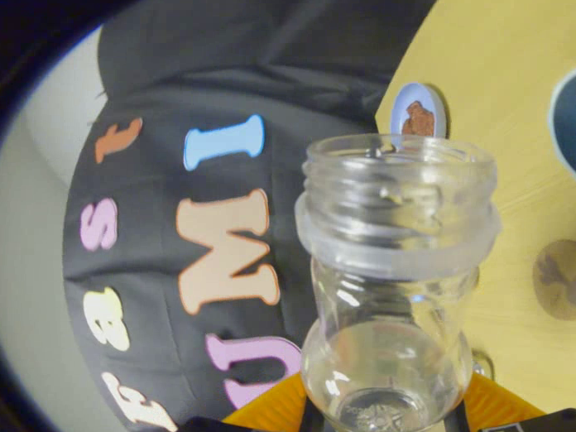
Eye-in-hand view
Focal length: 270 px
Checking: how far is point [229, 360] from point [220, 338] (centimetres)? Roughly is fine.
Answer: 8 cm
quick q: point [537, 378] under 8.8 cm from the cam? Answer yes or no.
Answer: No
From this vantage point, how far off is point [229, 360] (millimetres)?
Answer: 711 mm
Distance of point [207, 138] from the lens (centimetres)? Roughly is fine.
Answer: 90 cm
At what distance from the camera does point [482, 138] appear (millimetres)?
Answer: 272 mm
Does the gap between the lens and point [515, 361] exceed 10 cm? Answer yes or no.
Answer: Yes
